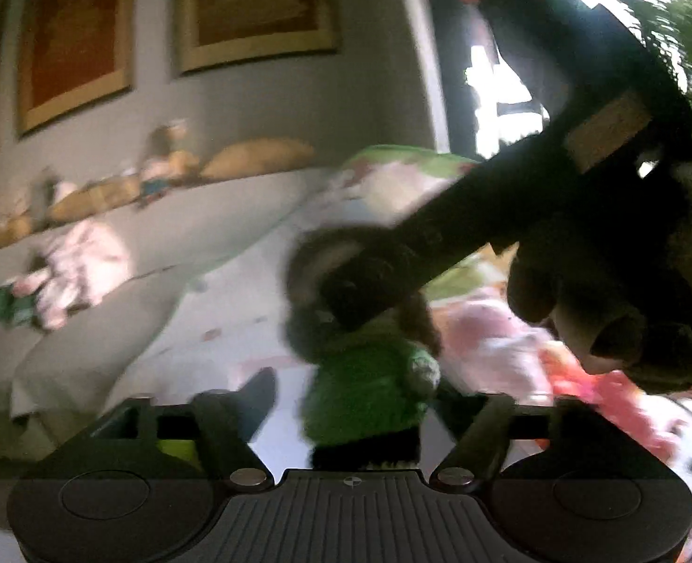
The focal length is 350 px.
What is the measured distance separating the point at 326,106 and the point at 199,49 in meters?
0.606

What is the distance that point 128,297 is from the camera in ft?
2.980

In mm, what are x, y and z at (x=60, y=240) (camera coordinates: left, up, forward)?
(1011, 152, 943)

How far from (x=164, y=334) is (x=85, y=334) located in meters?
0.308

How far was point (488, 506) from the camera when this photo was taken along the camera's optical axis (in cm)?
5.1

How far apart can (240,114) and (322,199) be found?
2.528 ft

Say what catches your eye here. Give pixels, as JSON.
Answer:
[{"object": "crocheted doll", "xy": [366, 393]}]

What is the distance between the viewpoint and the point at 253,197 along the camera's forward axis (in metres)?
1.178

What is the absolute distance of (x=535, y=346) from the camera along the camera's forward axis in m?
0.274

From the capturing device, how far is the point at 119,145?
117.9 centimetres

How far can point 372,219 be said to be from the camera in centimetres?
70.5

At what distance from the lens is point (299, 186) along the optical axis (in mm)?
1205

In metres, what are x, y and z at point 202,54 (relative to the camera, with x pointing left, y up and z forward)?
(0.593, 0.937, 1.145)

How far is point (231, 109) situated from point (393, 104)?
641mm

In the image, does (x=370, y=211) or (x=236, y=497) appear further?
(x=370, y=211)

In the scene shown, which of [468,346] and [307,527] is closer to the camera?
[307,527]

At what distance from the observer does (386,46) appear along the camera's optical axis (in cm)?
97.1
